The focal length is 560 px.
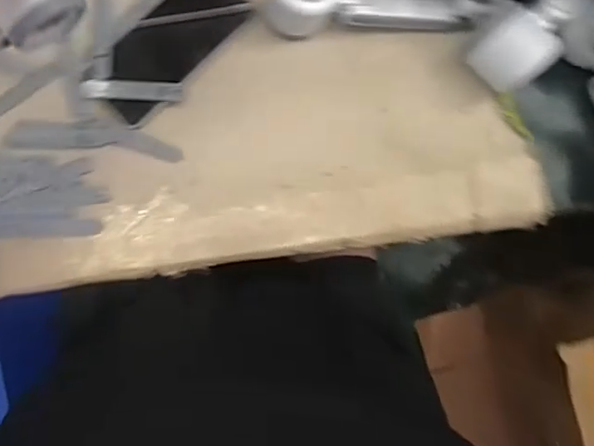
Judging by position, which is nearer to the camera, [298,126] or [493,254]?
[298,126]

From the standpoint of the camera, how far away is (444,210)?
49.6cm

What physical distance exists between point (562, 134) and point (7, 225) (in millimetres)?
501

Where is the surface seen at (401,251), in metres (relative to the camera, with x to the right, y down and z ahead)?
(0.206, 0.052, 1.194)

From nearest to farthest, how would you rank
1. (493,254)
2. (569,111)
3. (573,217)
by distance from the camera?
(569,111) → (573,217) → (493,254)

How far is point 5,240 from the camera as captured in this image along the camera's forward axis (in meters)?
0.457

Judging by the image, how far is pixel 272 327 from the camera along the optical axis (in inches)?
21.69

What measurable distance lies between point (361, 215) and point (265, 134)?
0.355 feet

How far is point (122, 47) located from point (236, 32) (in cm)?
10.4

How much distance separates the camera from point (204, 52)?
0.479m

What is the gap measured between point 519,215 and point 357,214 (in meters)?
0.132

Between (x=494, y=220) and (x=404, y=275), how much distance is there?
714 millimetres

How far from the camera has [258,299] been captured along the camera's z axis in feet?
1.830

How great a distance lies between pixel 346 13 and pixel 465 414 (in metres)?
0.715

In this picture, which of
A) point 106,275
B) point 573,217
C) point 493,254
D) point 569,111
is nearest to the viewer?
point 106,275

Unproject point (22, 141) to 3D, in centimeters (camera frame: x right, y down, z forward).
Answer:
(-24.5, -7.1, 46.2)

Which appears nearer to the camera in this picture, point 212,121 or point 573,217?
point 212,121

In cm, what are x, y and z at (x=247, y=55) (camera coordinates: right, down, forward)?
(-4.4, -15.1, 48.3)

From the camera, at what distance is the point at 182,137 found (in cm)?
47.6

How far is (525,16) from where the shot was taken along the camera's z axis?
1.512ft

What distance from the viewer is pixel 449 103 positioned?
0.504 meters

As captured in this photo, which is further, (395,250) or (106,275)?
(395,250)

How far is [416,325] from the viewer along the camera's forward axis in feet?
3.373
